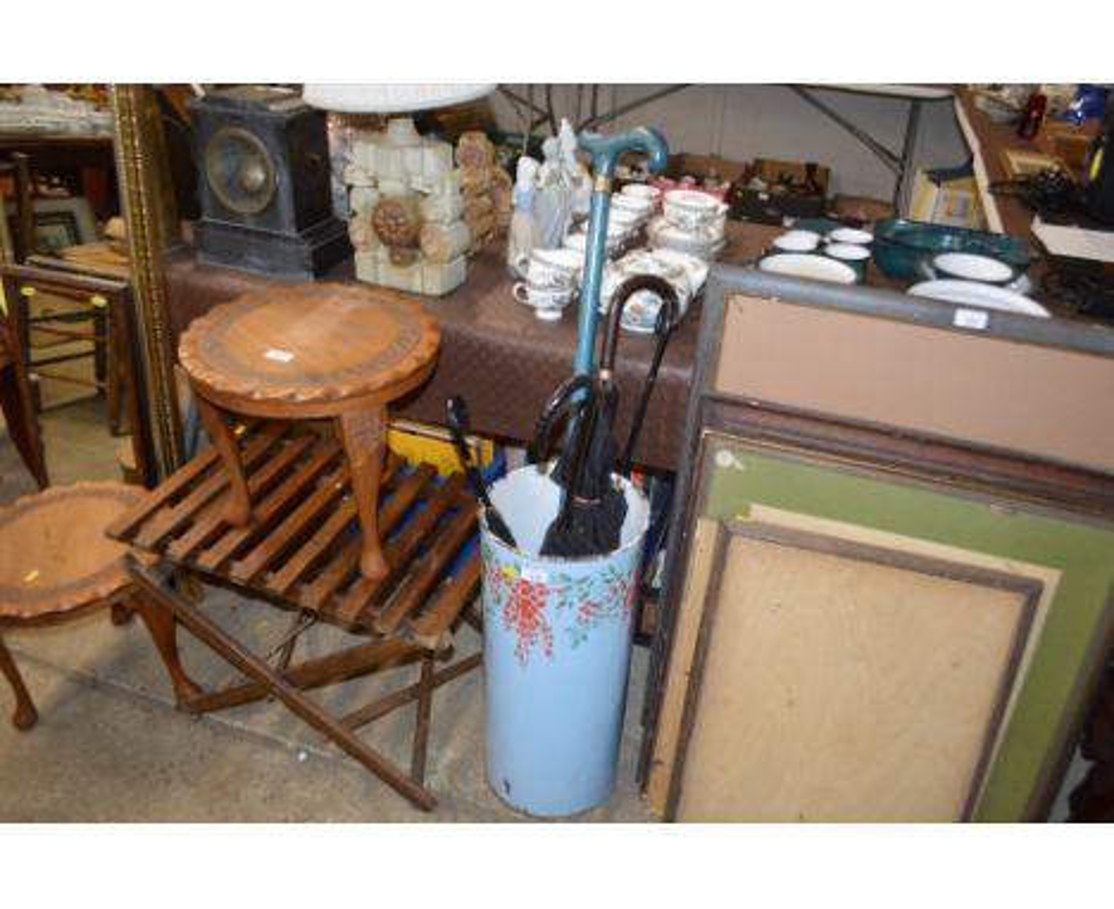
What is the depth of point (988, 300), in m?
1.81
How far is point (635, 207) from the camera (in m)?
2.36
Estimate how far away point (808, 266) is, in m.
1.94
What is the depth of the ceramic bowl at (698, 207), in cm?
222.7
